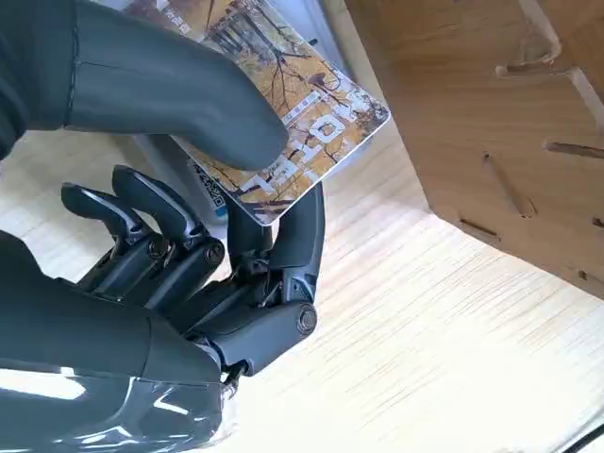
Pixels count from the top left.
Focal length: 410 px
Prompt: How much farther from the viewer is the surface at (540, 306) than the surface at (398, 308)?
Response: 1.9 inches.

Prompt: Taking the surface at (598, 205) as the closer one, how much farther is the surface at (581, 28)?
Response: 1.7 inches.

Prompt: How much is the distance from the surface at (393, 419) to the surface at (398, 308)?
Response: 3.6 inches.

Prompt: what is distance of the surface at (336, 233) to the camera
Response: 8.5 inches.

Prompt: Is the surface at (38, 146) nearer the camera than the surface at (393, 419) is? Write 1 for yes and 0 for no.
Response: 1

